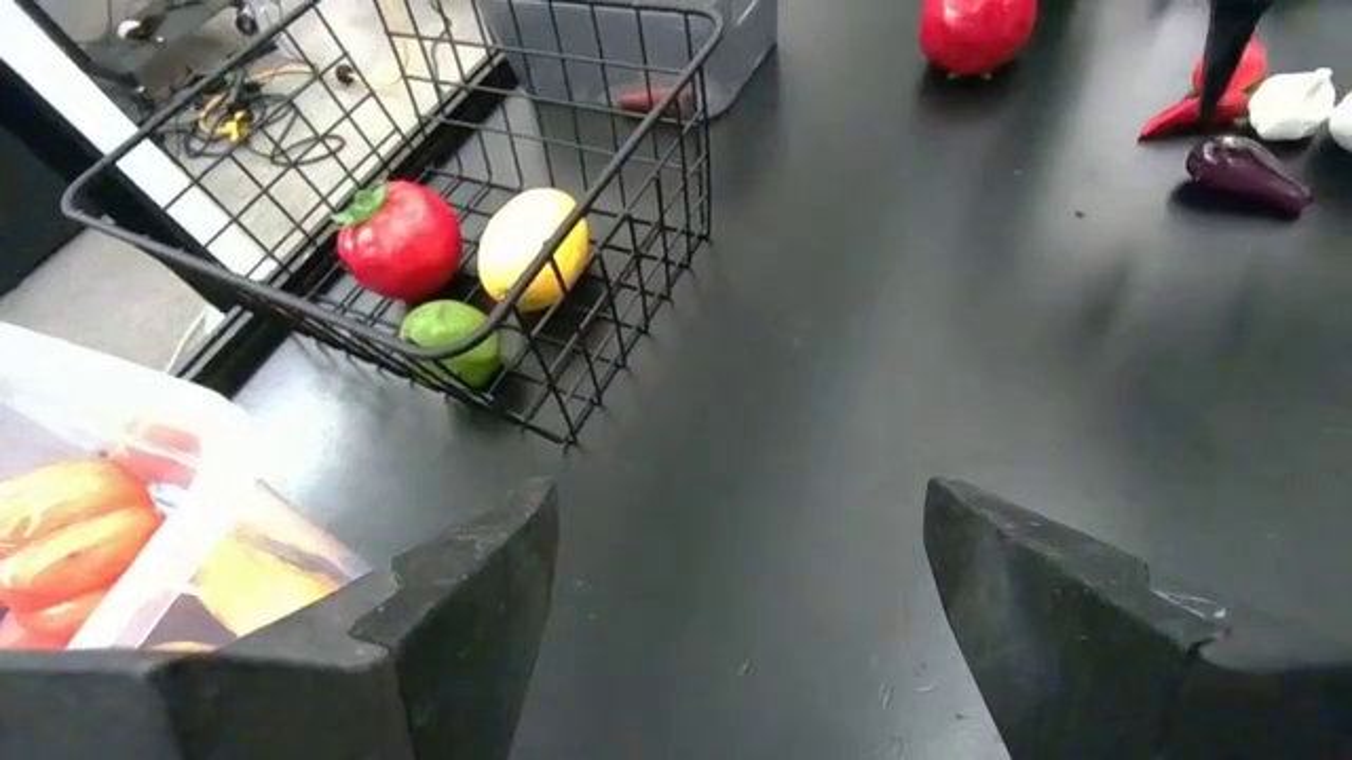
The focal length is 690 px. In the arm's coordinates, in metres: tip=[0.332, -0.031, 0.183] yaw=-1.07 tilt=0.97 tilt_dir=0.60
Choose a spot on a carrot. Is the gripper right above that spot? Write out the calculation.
Carrot: at (72, 562)
Going straight down, the gripper lands at: (781, 719)
Gap right in the picture ≈ -0.272 m
Gap up in the picture ≈ 0.051 m
Picture right, in the arm's axes = (cos(yaw), sin(yaw)) = (cos(-1.07), sin(-1.07)) = (0.480, -0.877)
Picture up, in the arm's axes = (-sin(yaw), cos(yaw)) = (0.877, 0.480)
Move = gap right × picture right + gap up × picture up = -0.272 × (0.480, -0.877) + 0.051 × (0.877, 0.480) = (-0.086, 0.263) m
New position = tip + move = (0.332, -0.031) + (-0.086, 0.263) = (0.246, 0.232) m
Length of the move = √((-0.086)² + 0.263²) = 0.277 m
Lined up (within 0.02 m)? 0.277 ≥ 0.02, so no
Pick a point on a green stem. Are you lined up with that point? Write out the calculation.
Green stem: at (368, 199)
Going straight down, the gripper lands at: (781, 719)
Gap right in the picture ≈ -0.213 m
Gap up in the picture ≈ 0.269 m
Picture right, in the arm's axes = (cos(yaw), sin(yaw)) = (cos(-1.07), sin(-1.07)) = (0.480, -0.877)
Picture up, in the arm's axes = (-sin(yaw), cos(yaw)) = (0.877, 0.480)
Move = gap right × picture right + gap up × picture up = -0.213 × (0.480, -0.877) + 0.269 × (0.877, 0.480) = (0.134, 0.316) m
New position = tip + move = (0.332, -0.031) + (0.134, 0.316) = (0.466, 0.285) m
Length of the move = √(0.134² + 0.316²) = 0.343 m
Lined up (within 0.02 m)? 0.343 ≥ 0.02, so no
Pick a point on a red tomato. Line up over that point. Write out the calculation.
Red tomato: at (402, 229)
Going straight down, the gripper lands at: (781, 719)
Gap right in the picture ≈ -0.191 m
Gap up in the picture ≈ 0.249 m
Picture right, in the arm's axes = (cos(yaw), sin(yaw)) = (cos(-1.07), sin(-1.07)) = (0.480, -0.877)
Picture up, in the arm's axes = (-sin(yaw), cos(yaw)) = (0.877, 0.480)
Move = gap right × picture right + gap up × picture up = -0.191 × (0.480, -0.877) + 0.249 × (0.877, 0.480) = (0.127, 0.287) m
New position = tip + move = (0.332, -0.031) + (0.127, 0.287) = (0.459, 0.256) m
Length of the move = √(0.127² + 0.287²) = 0.314 m
Lined up to begin with (within 0.02 m)? 0.314 ≥ 0.02, so no
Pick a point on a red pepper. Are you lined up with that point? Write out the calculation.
Red pepper: at (1175, 119)
Going straight down, the gripper lands at: (781, 719)
Gap right in the picture ≈ 0.250 m
Gap up in the picture ≈ 0.301 m
Picture right, in the arm's axes = (cos(yaw), sin(yaw)) = (cos(-1.07), sin(-1.07)) = (0.480, -0.877)
Picture up, in the arm's axes = (-sin(yaw), cos(yaw)) = (0.877, 0.480)
Move = gap right × picture right + gap up × picture up = 0.250 × (0.480, -0.877) + 0.301 × (0.877, 0.480) = (0.384, -0.075) m
New position = tip + move = (0.332, -0.031) + (0.384, -0.075) = (0.716, -0.106) m
Length of the move = √(0.384² + (-0.075)²) = 0.391 m
Lined up (within 0.02 m)? 0.391 ≥ 0.02, so no
